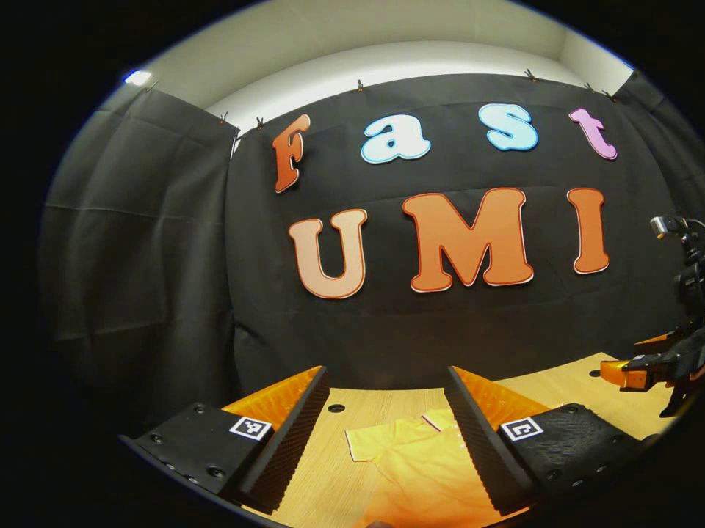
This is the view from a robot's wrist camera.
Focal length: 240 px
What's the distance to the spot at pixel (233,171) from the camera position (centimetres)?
Maybe 103.1 centimetres.
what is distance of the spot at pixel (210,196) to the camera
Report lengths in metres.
Depth: 0.908 metres.
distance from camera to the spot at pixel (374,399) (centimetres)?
The depth is 68.3 centimetres.
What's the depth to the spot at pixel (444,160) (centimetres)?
I'd estimate 71.2 centimetres.
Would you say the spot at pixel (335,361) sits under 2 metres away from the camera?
yes
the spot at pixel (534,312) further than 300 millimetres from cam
yes
